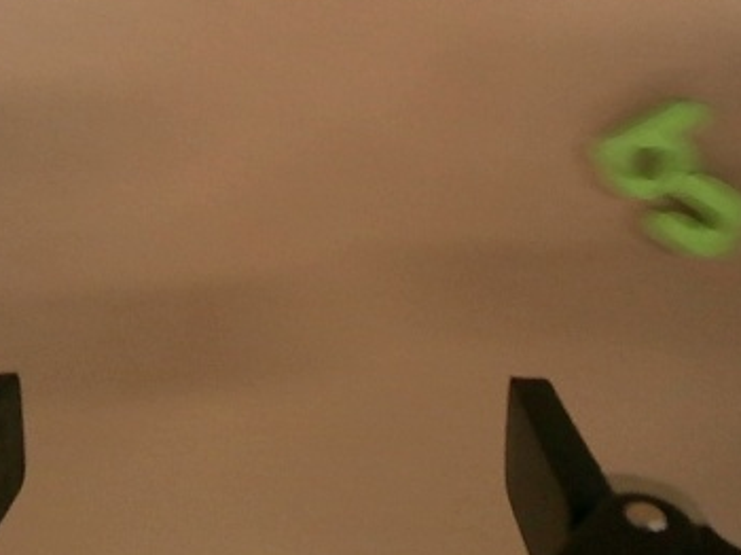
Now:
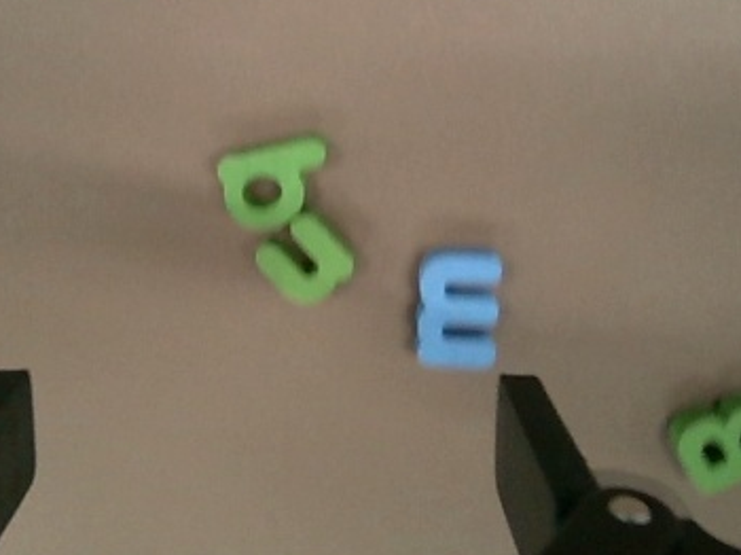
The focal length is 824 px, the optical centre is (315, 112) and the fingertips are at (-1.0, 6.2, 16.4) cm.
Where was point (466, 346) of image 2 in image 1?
out of view
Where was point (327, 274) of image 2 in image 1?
[728, 222]
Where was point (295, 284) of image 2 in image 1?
[697, 240]
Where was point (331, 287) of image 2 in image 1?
[734, 233]
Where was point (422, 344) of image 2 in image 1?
out of view
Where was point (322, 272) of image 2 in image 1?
[723, 222]
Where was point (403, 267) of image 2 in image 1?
out of view
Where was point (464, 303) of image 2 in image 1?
out of view
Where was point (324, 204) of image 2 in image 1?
[710, 157]
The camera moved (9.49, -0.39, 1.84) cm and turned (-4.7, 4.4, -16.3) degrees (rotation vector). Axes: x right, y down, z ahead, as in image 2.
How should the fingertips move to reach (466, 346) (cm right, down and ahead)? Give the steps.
In image 1: out of view, so can't triangulate
Depth by eye ≈ 25.0 cm
Right of the camera = (x − centre x) × depth ÷ focal length = (466 − 315) × 25.0 ÷ 824 = 4.6 cm
Down from the camera = (y − centre y) × depth ÷ focal length = (346 − 112) × 25.0 ÷ 824 = 7.1 cm
From the fingertips = (right, down, depth) − fingertips = (4.6, 7.1, 25.0) − (-1.0, 6.2, 16.4) = (5.6, 0.9, 8.6) cm
If I closed now, would that point be between the fingertips? no
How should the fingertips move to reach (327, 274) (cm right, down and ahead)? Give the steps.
In image 1: (728, 222)
Lens distortion: small
Without the rotation = (728, 222) rotated by (4.7, -4.4, 16.3) degrees = (612, 250)
Disparity in x = 612 − 327 = 285 px
Pixels from centre = 612 − 315 = 297 px
Depth = (focal length × move right − pixels from centre × move ahead) ÷ disparity = (824 × 9.49 − 297 × 1.84) ÷ 285 = (7819.76 − 546.48) ÷ 285 = 7273.28 ÷ 285 = 25.5 cm
Right of the camera = (x − centre x) × depth ÷ focal length = (327 − 315) × 25.5 ÷ 824 = 0.4 cm
Down from the camera = (y − centre y) × depth ÷ focal length = (274 − 112) × 25.5 ÷ 824 = 5.0 cm
From the fingertips = (right, down, depth) − fingertips = (0.4, 5.0, 25.5) − (-1.0, 6.2, 16.4) = (1.4, -1.2, 9.1) cm
If I closed now, would that point be between the fingertips? no
